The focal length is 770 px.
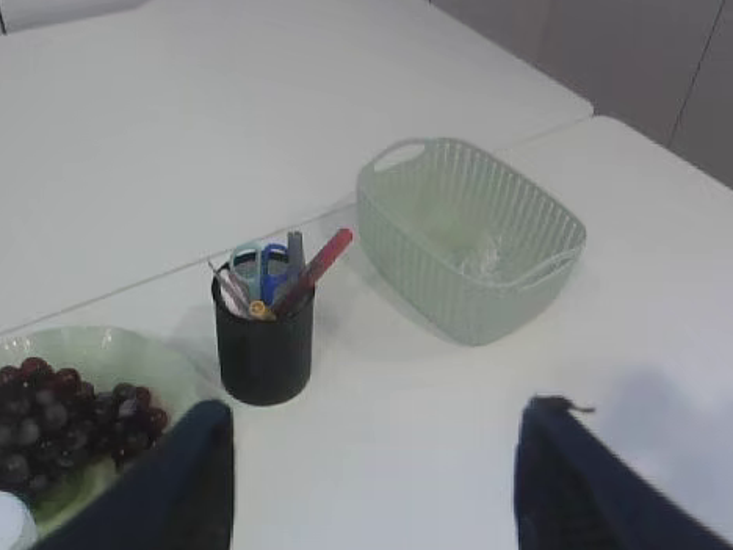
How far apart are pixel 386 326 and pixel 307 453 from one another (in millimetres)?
157

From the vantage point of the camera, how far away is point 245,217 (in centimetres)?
83.6

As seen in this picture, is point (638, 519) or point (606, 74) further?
point (606, 74)

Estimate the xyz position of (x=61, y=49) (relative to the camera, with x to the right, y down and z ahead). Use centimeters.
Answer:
(-42.6, -31.6, 107.3)

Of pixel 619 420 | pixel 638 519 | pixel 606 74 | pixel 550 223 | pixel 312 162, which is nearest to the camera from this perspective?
pixel 638 519

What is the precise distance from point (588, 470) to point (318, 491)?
531 millimetres

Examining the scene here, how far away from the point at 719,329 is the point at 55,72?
0.868 m

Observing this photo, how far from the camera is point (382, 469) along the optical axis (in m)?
0.620

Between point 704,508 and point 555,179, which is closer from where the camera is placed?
point 704,508

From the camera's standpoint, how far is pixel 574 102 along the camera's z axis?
1.060 m

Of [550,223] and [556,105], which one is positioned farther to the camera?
[556,105]

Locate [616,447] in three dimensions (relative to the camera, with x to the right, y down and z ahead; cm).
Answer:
(20.8, 14.3, 65.1)

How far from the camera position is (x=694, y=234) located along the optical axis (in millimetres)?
865

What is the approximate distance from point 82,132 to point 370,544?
61.9cm

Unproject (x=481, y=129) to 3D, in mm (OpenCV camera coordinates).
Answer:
(150, -190, 998)

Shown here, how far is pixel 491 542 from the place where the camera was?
581 millimetres

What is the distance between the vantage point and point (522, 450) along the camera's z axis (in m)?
0.116

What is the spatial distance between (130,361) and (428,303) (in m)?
0.269

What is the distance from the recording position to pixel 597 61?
1665mm

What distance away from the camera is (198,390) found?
1.963 feet

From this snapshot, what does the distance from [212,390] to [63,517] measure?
151 mm

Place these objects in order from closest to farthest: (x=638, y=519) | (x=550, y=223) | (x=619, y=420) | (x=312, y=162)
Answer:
(x=638, y=519) → (x=619, y=420) → (x=550, y=223) → (x=312, y=162)

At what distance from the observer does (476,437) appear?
647 mm
